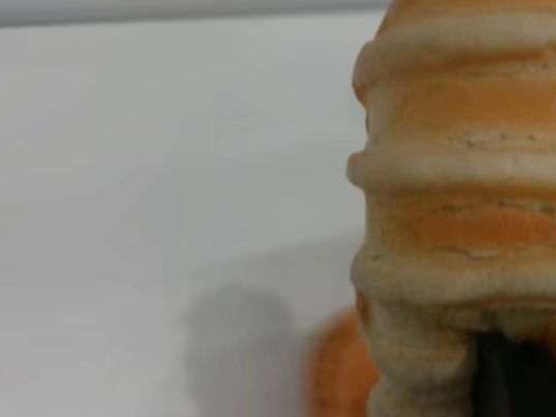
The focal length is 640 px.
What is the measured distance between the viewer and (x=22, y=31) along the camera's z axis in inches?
17.63

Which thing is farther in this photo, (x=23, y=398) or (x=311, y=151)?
(x=311, y=151)

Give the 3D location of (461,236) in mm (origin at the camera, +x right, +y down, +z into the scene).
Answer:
(26, 4, 90)

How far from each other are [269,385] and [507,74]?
1.022 ft

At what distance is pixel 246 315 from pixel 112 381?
84 mm

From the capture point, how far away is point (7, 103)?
42.2 cm

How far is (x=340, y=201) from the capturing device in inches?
17.11

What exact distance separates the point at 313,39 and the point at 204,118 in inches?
4.35

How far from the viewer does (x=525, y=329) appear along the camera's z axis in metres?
0.092

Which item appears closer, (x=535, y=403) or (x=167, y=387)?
(x=535, y=403)

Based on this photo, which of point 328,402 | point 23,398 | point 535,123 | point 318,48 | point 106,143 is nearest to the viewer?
point 535,123

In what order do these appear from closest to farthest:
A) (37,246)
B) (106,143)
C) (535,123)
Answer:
(535,123) → (37,246) → (106,143)

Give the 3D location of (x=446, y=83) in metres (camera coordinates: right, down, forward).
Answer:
(0.025, -0.018, 0.095)

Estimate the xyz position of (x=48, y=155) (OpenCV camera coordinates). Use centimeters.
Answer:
(-14.3, -3.3, 41.3)

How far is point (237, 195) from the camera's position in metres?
0.424

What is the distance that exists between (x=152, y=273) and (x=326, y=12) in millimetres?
249

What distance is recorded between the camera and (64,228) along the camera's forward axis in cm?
39.4

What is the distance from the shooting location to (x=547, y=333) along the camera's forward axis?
0.091m

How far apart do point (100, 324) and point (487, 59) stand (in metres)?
0.323

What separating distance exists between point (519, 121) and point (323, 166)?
1.162 feet

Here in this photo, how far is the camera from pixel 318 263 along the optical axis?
1.355 ft

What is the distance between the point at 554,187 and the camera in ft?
0.284
